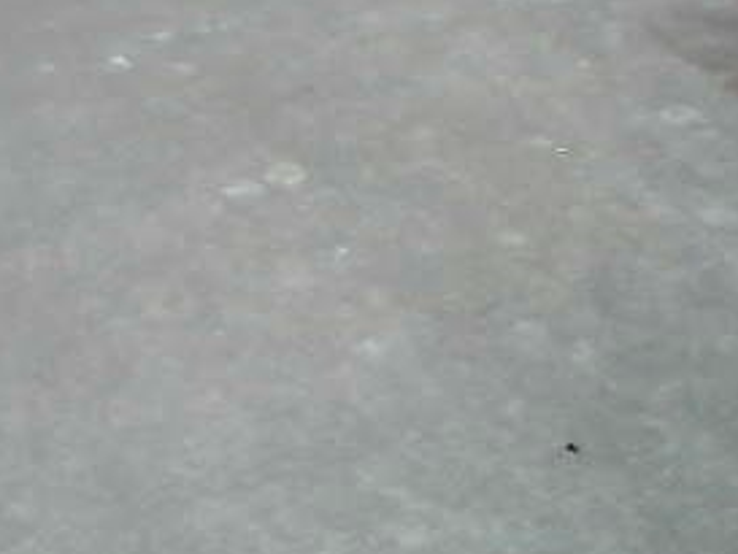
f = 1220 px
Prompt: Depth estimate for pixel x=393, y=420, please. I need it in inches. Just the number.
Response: 13.0

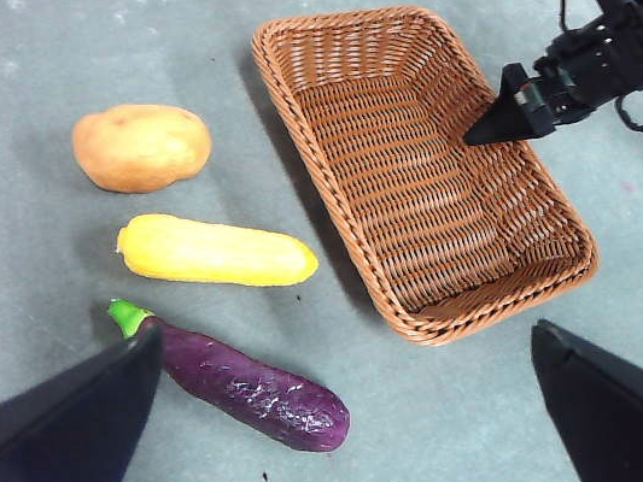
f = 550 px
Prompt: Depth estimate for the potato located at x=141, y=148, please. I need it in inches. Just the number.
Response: 15.0

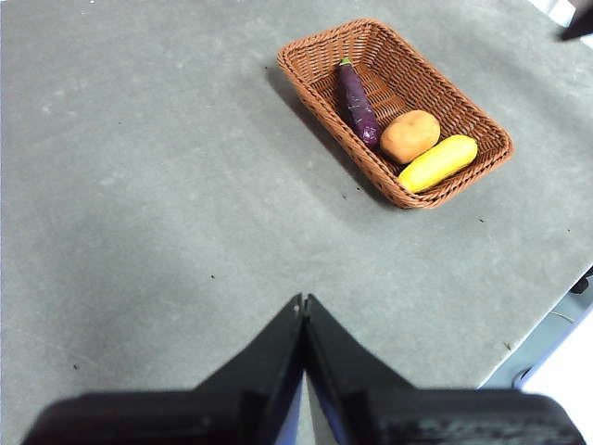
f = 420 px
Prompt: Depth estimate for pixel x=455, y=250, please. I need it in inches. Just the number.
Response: 20.3

